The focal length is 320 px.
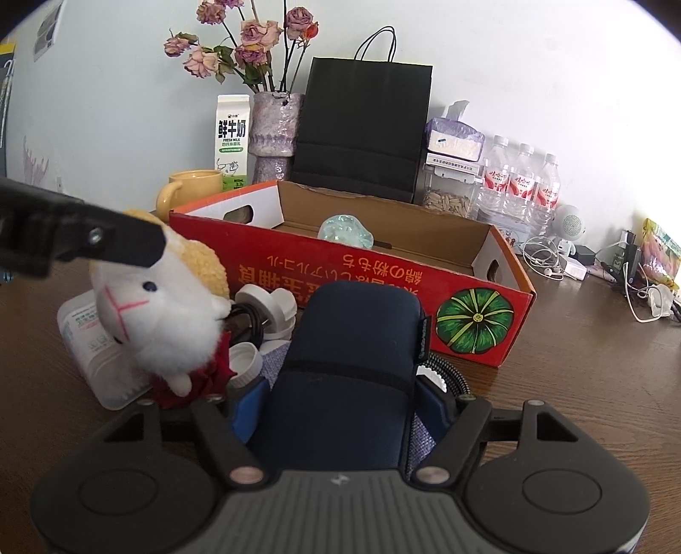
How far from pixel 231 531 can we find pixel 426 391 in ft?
0.289

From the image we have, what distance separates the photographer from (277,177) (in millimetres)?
648

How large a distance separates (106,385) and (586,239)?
34.76 inches

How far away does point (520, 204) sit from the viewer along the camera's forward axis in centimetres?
57.2

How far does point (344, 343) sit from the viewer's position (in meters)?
0.135

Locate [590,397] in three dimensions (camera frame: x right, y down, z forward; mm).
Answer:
(224, 81, 211)

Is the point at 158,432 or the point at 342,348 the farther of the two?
the point at 342,348

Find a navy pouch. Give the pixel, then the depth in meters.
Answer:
(353, 349), 0.133 meters

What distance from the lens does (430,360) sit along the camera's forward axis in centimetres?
21.3

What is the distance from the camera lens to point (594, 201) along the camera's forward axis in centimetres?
54.1

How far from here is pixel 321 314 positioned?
150 millimetres

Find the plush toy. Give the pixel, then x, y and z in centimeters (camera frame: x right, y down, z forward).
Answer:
[157,307], at (-7.7, 0.0, 11.6)

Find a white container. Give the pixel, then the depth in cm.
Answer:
[85,341], 13.9 cm

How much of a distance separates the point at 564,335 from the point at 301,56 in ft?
2.451

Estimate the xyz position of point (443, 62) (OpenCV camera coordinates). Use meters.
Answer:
(0.224, -0.532, 0.512)

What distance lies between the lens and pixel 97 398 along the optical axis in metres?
0.141

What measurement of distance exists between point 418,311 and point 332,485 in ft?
0.382

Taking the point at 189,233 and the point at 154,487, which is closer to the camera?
the point at 154,487

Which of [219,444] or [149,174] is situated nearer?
[219,444]

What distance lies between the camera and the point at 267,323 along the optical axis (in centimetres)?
20.8

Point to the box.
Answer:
(340, 272)
